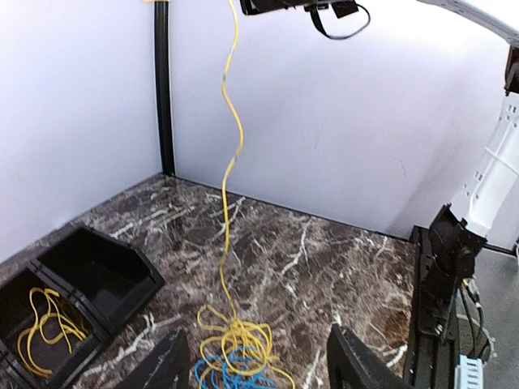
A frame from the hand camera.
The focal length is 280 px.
Prompt: Would taping a card over the left half of the image leave the black three-compartment tray at pixel (103, 279) mostly uncovered?
[A] yes
[B] no
Response: [B]

Prompt: To centre the black three-compartment tray at pixel (103, 279) by extending the frame, which side should I extend, right or left?
[A] right
[B] left
Response: [B]

Prompt: Suppose the marble was the goal and the gripper had been traveling to the right as the camera sees it. Has it overshot or stopped short?
[A] overshot
[B] stopped short
Response: [B]

